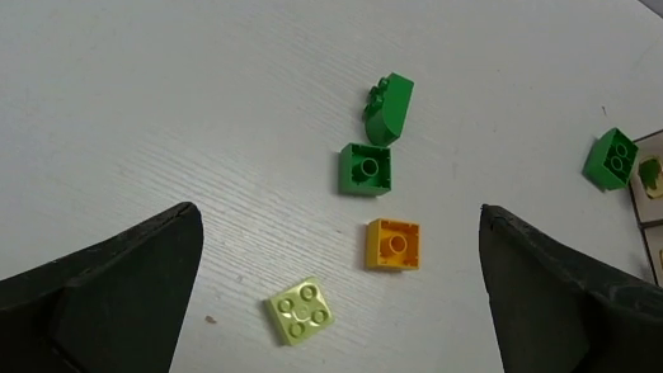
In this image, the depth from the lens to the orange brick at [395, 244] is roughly 350 mm.
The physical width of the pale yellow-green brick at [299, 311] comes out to 33 mm.
